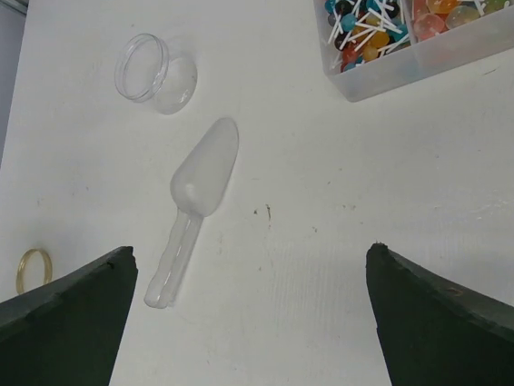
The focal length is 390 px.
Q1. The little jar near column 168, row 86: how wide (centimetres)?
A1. 6.9

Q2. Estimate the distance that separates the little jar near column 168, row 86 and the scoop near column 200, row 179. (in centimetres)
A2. 16.6

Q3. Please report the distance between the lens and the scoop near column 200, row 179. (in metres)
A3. 0.442

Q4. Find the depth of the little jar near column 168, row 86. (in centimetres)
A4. 52.9

